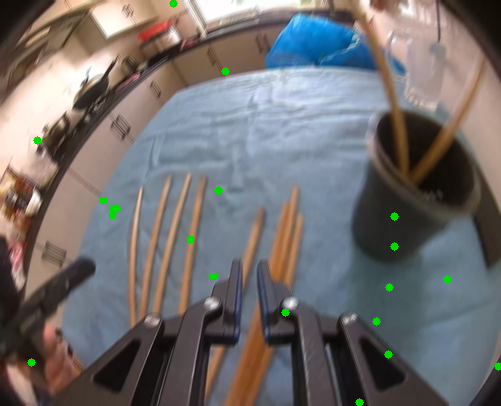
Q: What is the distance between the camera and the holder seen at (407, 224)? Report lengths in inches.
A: roughly 3.0 in
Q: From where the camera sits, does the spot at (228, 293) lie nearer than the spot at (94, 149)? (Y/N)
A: Y
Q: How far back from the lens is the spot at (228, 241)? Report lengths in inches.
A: roughly 7.4 in
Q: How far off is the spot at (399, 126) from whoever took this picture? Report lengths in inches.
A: roughly 3.0 in
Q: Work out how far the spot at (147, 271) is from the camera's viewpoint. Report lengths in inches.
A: roughly 7.9 in
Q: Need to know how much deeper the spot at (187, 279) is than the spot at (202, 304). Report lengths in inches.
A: roughly 4.1 in
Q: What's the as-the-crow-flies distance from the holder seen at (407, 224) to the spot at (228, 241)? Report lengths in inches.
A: roughly 6.1 in
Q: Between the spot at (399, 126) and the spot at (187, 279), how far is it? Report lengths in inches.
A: roughly 8.5 in
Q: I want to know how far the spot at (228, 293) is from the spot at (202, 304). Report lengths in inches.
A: roughly 0.6 in
